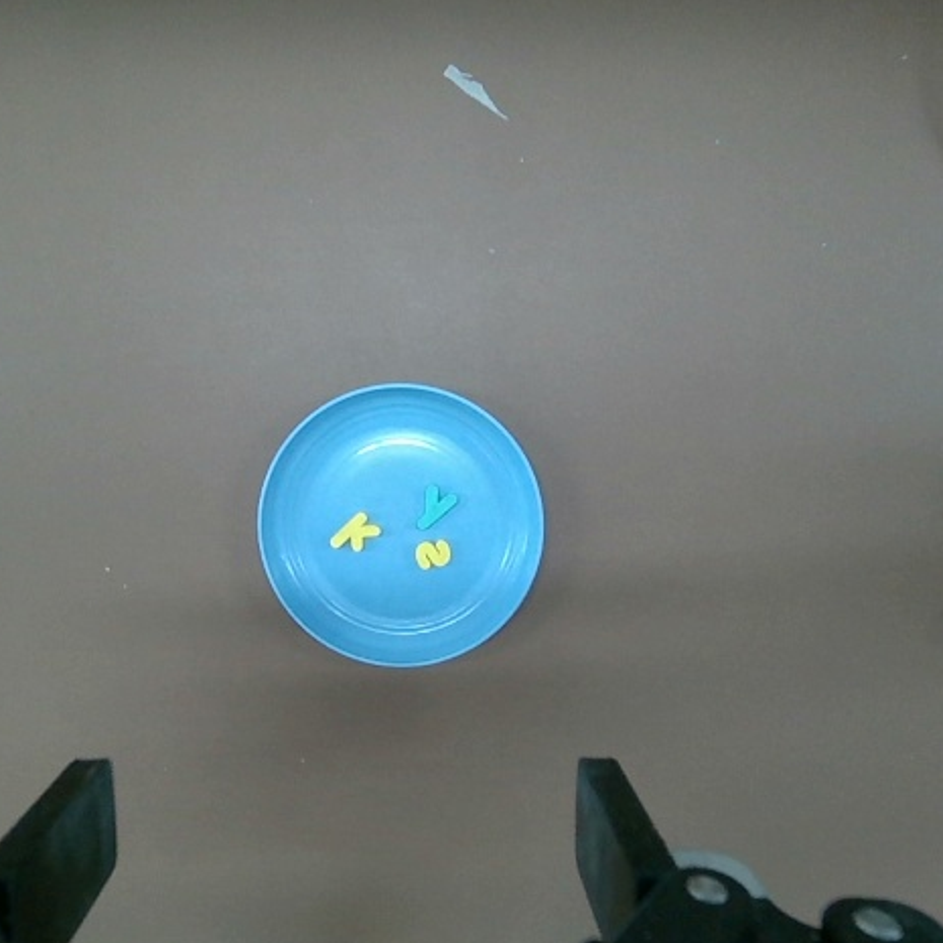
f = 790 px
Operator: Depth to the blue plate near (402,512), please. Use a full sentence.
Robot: The blue plate near (402,512) sits 559 millimeters from the camera.
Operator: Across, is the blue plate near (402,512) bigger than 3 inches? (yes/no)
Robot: yes
